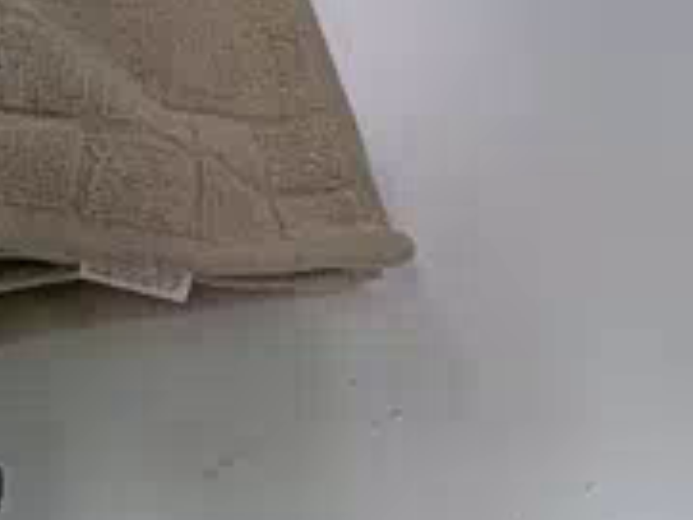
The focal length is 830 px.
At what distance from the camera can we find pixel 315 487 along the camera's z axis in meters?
0.23

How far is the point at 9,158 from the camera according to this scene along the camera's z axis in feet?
0.66

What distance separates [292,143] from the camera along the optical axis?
0.27 m

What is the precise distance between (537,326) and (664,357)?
1.86 inches

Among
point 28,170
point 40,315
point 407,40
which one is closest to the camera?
point 28,170

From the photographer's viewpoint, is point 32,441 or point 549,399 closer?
point 32,441

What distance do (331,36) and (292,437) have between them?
0.15 meters

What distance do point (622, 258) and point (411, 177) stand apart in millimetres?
82

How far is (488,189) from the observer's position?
0.975ft

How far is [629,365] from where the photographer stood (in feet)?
0.92

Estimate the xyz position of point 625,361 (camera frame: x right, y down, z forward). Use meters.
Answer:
(0.093, 0.034, 0.279)

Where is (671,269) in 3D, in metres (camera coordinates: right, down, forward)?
(0.118, 0.003, 0.305)

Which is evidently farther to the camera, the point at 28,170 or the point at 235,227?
the point at 235,227

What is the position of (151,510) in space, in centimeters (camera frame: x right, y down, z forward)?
(-5.0, 6.5, 21.2)

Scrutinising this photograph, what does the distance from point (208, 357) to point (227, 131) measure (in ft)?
0.24

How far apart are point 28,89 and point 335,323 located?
0.359 ft

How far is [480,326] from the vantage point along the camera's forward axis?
0.27 m

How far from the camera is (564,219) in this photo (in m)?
0.30

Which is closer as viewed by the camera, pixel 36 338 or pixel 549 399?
pixel 36 338

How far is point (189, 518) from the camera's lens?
21.4 centimetres

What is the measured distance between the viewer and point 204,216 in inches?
8.86

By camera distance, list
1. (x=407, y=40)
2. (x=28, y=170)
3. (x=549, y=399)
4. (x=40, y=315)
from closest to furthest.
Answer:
(x=28, y=170) → (x=40, y=315) → (x=549, y=399) → (x=407, y=40)

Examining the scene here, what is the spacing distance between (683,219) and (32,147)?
0.772ft
